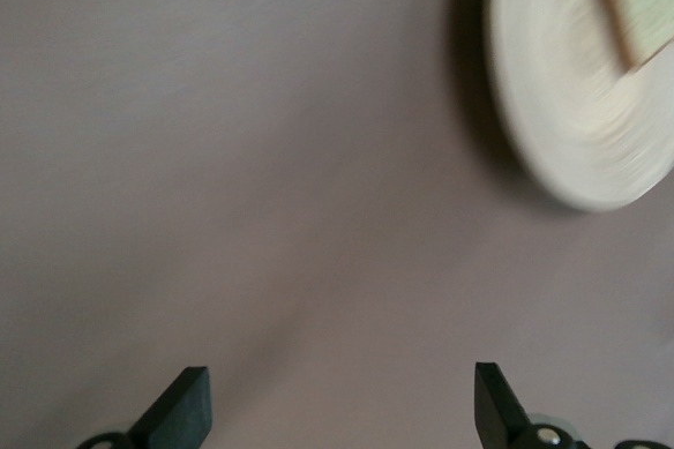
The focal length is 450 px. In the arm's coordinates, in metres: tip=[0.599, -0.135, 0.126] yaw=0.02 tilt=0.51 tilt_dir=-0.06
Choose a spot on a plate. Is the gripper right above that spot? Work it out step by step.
Plate: at (598, 131)
Going straight down, the gripper lands at: (253, 283)
Error right in the picture ≈ 0.324 m
Error up in the picture ≈ 0.093 m
Picture right, in the arm's axes = (cos(yaw), sin(yaw)) = (cos(0.02), sin(0.02)) = (1.000, 0.020)
Picture up, in the arm's axes = (-sin(yaw), cos(yaw)) = (-0.020, 1.000)
Move = error right × picture right + error up × picture up = 0.324 × (1.000, 0.020) + 0.093 × (-0.020, 1.000) = (0.322, 0.099) m
Target = tip + move = (0.599, -0.135) + (0.322, 0.099) = (0.921, -0.036) m
Distance to move = √(0.322² + 0.099²) = 0.337 m
Lined up (within 0.02 m)? 0.337 ≥ 0.02, so no
